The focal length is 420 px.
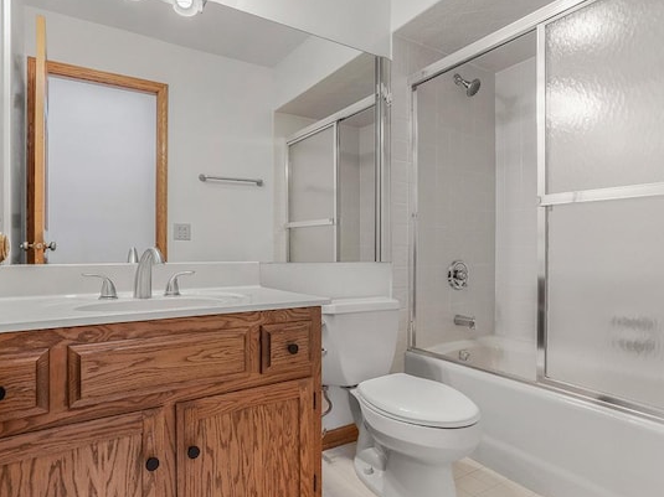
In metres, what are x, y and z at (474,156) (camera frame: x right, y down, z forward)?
(0.87, -0.56, 2.60)

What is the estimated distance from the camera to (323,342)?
1719 mm

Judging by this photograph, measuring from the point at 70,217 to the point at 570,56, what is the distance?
1.98 metres

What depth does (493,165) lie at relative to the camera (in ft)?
8.83

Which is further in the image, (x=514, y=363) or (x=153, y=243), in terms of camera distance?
(x=514, y=363)

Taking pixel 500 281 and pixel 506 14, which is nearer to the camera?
pixel 506 14

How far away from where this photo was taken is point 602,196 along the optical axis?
1.60 meters

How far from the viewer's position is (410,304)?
2217 mm

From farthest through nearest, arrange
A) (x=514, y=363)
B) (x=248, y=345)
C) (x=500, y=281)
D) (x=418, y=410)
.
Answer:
(x=500, y=281)
(x=514, y=363)
(x=418, y=410)
(x=248, y=345)

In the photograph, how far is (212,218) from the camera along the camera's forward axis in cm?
168

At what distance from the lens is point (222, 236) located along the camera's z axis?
1.71 metres

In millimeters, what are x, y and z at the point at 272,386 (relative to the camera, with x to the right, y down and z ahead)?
(-176, 405, 1239)

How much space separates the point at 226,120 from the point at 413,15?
41.7 inches

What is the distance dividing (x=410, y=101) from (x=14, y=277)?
6.26ft

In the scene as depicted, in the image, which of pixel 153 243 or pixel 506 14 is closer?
pixel 153 243

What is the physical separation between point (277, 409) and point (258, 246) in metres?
0.75

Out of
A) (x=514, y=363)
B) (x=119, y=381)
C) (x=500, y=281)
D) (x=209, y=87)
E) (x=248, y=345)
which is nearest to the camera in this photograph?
(x=119, y=381)

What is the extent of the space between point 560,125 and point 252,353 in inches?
59.6

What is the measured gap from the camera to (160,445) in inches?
41.5

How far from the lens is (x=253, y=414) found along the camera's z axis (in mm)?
1201

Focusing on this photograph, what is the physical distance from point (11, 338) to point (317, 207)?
4.31 feet

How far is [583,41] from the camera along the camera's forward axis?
5.51 feet

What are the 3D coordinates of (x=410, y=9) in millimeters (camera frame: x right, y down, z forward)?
(378, -1161, 2054)
